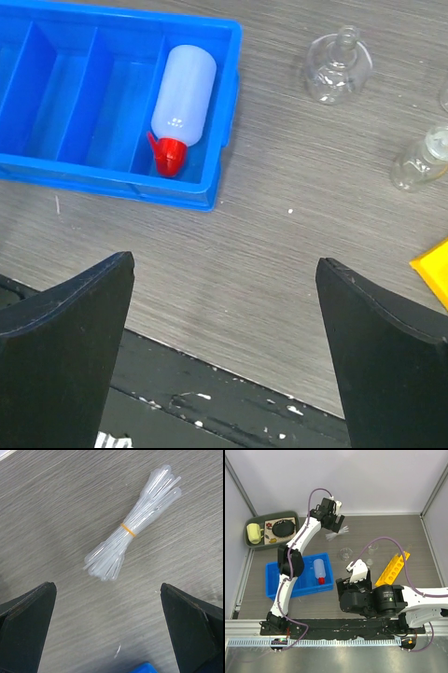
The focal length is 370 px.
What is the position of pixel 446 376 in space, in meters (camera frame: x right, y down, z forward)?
(0.038, 0.026, 0.061)

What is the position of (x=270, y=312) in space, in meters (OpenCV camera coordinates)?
(0.050, 0.096, 0.398)

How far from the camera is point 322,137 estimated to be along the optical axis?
0.441m

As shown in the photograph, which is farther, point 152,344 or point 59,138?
point 59,138

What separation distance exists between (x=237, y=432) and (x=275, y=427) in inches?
1.52

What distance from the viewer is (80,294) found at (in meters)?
0.101

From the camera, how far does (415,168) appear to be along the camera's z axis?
0.368 meters

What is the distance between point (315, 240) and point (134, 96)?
0.290 m

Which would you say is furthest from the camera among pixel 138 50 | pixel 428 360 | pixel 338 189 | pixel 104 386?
pixel 138 50

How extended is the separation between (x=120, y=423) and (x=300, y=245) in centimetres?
26.9

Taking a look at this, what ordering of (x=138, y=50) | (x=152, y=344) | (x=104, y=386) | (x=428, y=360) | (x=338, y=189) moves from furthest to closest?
(x=138, y=50) > (x=338, y=189) > (x=152, y=344) > (x=104, y=386) > (x=428, y=360)

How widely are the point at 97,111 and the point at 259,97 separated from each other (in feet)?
0.668

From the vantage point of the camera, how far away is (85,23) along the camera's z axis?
0.420m

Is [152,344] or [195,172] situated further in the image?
[195,172]

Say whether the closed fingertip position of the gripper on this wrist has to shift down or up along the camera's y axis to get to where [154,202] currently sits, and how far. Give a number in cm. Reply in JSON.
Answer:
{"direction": "up", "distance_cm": 4.2}

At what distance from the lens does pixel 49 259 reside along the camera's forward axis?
1.409 ft

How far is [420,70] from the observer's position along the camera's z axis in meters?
0.453

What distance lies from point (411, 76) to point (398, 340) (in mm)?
473

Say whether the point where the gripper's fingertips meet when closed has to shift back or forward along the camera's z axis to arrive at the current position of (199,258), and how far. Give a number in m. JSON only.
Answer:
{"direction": "forward", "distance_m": 0.268}

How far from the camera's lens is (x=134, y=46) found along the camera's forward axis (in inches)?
17.47

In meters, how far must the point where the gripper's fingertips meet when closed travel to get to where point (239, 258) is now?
0.266

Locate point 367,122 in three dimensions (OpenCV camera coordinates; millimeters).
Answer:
(175, -124, 441)

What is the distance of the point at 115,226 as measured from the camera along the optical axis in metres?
0.433

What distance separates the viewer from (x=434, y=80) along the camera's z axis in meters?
0.448

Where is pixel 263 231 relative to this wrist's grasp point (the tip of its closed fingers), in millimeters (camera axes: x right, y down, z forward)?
(46, -10, 270)

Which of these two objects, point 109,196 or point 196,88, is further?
point 109,196
